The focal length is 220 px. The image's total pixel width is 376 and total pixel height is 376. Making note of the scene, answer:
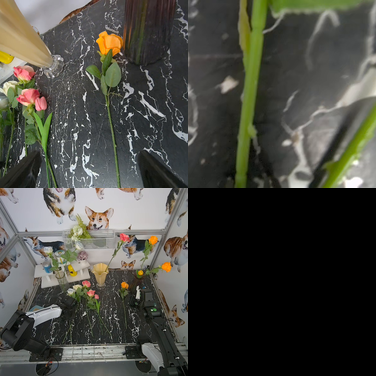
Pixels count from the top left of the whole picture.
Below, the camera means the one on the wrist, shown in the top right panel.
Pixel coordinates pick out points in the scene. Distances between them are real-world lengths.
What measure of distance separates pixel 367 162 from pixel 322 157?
1.8cm

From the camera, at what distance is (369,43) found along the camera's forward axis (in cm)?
7.8

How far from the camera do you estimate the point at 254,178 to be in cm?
9.1

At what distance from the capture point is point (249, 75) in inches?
2.88

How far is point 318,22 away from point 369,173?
60 mm

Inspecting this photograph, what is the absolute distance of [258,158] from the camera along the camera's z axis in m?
0.088

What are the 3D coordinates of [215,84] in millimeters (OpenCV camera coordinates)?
(-25, -4, 76)

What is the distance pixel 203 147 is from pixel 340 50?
0.061m

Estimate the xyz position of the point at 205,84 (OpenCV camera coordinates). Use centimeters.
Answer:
(-2.8, -0.3, 7.5)

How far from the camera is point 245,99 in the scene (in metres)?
0.076

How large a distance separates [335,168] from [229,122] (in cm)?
4.6

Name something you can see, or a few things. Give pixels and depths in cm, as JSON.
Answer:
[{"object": "white rose stem", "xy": [251, 86], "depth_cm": 7.5}]

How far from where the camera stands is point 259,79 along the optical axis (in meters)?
0.077

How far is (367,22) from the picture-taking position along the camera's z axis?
76 millimetres

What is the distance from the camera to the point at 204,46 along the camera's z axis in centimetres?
7.1
